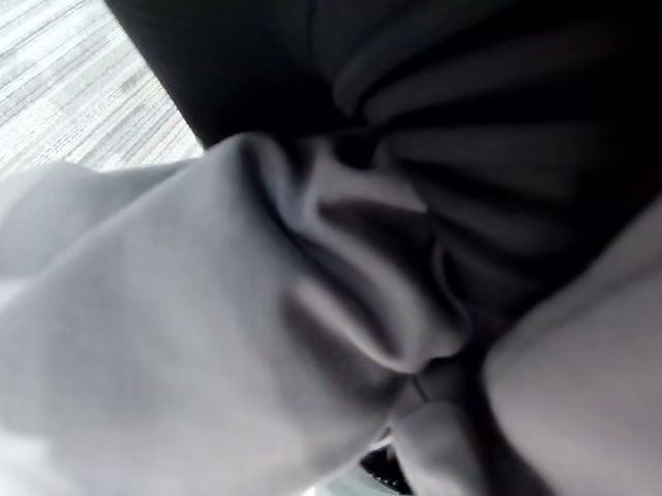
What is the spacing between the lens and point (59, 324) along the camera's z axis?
0.108 metres

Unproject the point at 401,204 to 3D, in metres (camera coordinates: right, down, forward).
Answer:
(0.016, -0.016, 0.080)

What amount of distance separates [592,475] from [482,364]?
27 millimetres

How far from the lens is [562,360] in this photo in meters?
0.062

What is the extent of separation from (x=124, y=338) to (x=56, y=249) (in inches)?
1.50

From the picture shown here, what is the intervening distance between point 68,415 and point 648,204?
179 mm

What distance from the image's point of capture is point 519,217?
2.44 inches

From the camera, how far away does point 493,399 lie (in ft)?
0.241

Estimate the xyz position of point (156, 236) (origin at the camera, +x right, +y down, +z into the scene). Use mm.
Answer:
(-51, -9, 90)

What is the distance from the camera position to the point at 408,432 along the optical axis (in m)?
0.082

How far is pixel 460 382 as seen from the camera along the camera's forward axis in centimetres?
8.1

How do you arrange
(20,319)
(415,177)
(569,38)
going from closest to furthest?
(569,38)
(415,177)
(20,319)

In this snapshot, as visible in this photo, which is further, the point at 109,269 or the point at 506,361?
the point at 109,269

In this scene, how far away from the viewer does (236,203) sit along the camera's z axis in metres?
0.080

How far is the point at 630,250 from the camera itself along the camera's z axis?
6.1 cm

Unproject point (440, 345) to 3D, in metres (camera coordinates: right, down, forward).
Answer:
(0.025, 0.019, 0.080)

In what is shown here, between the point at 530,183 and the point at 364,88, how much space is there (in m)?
0.047

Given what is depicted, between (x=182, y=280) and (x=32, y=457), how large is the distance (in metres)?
0.100

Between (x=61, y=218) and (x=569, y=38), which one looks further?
(x=61, y=218)

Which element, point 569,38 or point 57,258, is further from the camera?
point 57,258

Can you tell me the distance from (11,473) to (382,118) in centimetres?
17.8

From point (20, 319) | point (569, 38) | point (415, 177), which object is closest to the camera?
point (569, 38)

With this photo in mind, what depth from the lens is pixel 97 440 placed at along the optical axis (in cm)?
11.7
